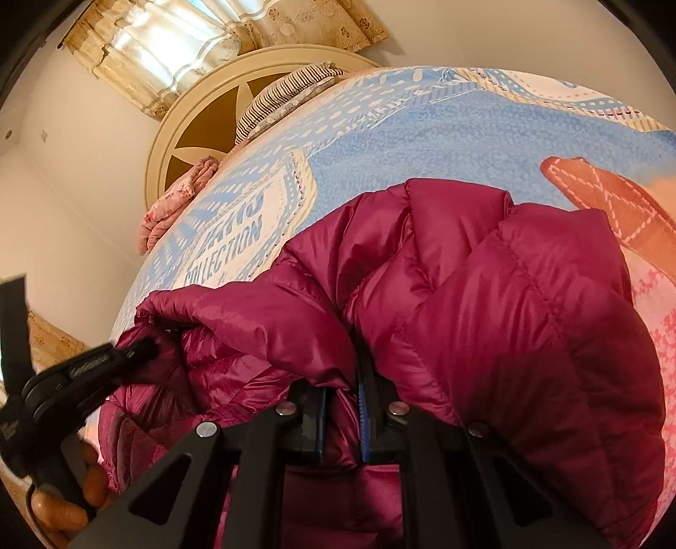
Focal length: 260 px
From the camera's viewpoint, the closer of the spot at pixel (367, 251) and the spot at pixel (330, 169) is the spot at pixel (367, 251).
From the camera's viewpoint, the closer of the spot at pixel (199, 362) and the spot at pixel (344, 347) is the spot at pixel (344, 347).
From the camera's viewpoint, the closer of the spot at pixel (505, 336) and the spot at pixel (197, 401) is the spot at pixel (505, 336).
